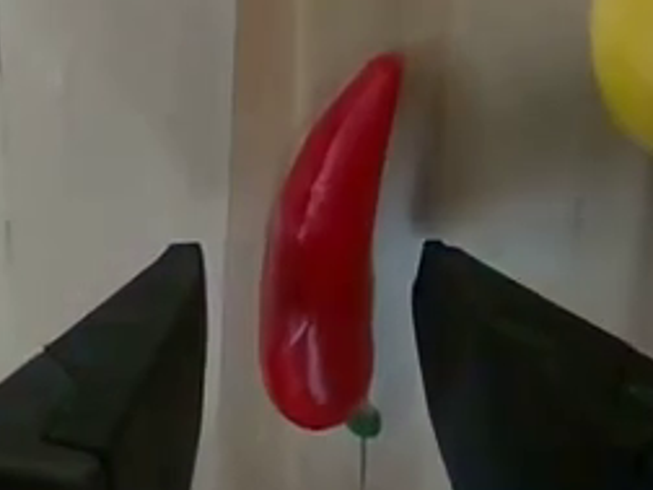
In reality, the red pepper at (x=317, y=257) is 1.4cm wide.
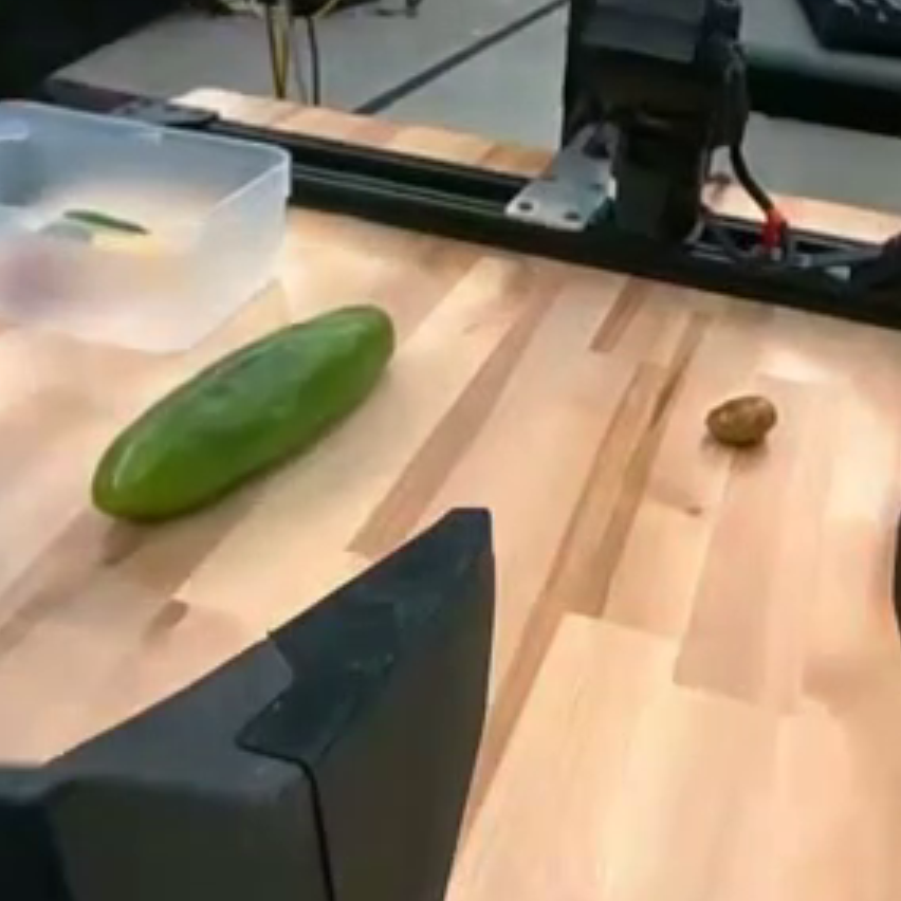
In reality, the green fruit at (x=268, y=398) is 4.6cm wide.
